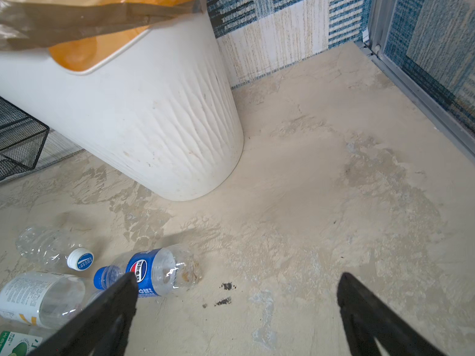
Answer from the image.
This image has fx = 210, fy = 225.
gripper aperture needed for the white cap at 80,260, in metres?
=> 0.035m
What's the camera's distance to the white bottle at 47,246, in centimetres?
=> 34.7cm
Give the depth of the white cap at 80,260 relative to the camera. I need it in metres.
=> 0.337m
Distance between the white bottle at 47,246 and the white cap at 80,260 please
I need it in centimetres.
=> 6.7cm
